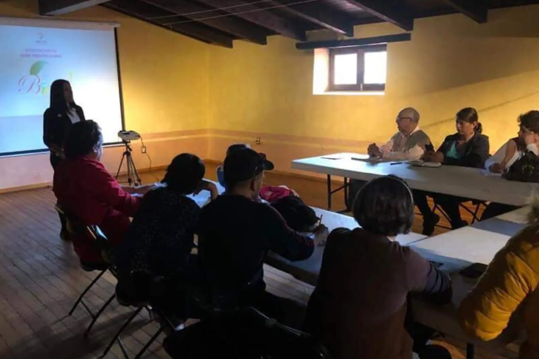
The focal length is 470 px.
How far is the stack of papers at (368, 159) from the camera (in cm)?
405.1
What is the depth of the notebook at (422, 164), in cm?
374.6
